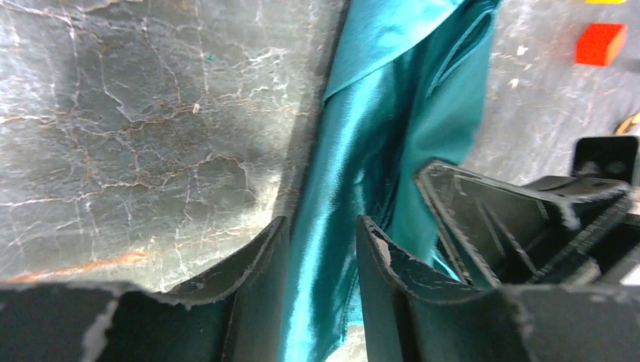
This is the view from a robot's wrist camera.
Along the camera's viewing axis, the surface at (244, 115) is 132 mm out.
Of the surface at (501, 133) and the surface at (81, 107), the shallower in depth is the surface at (81, 107).
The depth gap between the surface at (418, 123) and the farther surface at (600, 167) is 51 mm.
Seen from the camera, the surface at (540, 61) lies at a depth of 268 mm.
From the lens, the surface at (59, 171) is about 102 mm away.
